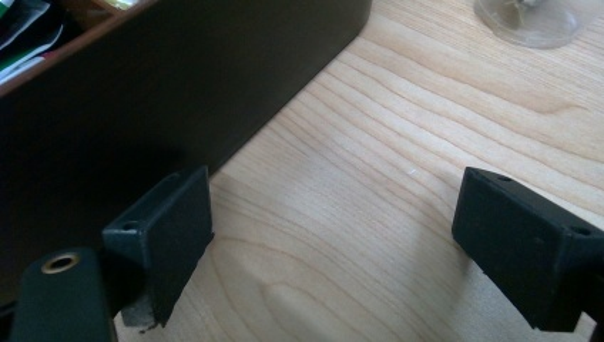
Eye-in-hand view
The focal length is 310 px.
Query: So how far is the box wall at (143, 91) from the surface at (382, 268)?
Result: 8.1 cm
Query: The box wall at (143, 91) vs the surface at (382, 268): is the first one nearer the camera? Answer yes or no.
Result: Yes
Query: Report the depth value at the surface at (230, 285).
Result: 9.3 cm
